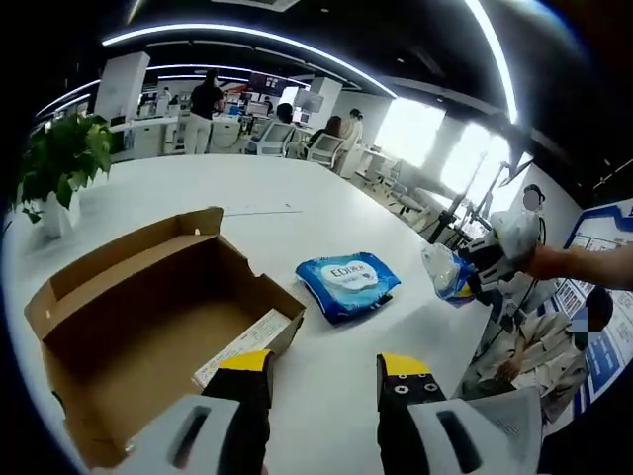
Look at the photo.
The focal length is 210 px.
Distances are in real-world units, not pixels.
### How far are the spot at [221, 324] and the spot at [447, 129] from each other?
15.4 feet

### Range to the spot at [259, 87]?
6.8 feet

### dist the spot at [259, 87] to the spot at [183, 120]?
3.7 feet

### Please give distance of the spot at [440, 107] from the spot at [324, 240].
15.1 feet

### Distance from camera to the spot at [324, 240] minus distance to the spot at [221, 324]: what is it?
0.8 feet

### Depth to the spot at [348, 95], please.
14.2 feet

